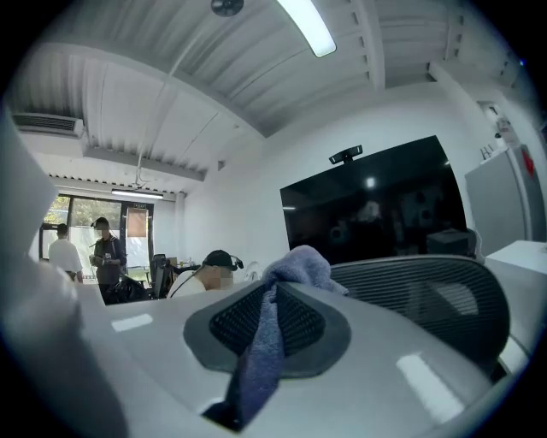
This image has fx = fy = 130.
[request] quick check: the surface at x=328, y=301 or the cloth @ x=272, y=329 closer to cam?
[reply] the surface at x=328, y=301
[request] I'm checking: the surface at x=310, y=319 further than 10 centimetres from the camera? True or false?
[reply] false
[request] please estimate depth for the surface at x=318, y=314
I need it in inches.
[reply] 2 inches
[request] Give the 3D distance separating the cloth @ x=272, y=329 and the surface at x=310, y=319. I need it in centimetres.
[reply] 5 centimetres
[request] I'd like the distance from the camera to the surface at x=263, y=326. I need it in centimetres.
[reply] 9 centimetres
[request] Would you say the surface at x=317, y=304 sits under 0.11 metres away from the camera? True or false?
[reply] true
